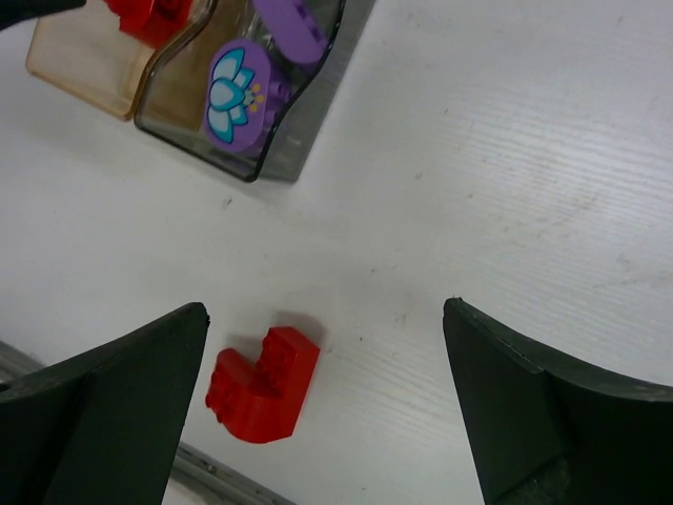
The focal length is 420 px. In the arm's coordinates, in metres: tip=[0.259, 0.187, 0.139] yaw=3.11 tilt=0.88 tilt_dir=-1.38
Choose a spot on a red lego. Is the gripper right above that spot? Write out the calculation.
Red lego: at (256, 400)
Spot straight below the gripper: (378, 281)
Error right in the picture ≈ -0.068 m
Error up in the picture ≈ -0.068 m
Picture right, in the arm's axes = (cos(yaw), sin(yaw)) = (cos(3.11), sin(3.11)) = (-1.000, 0.032)
Picture up, in the arm's axes = (-sin(yaw), cos(yaw)) = (-0.032, -1.000)
Move = error right × picture right + error up × picture up = -0.068 × (-1.000, 0.032) + (-0.068) × (-0.032, -1.000) = (0.070, 0.066) m
Goal = tip + move = (0.259, 0.187) + (0.070, 0.066) = (0.329, 0.253) m
Length of the move = √(0.070² + 0.066²) = 0.096 m
Lined up (within 0.02 m)? 0.096 ≥ 0.02, so no
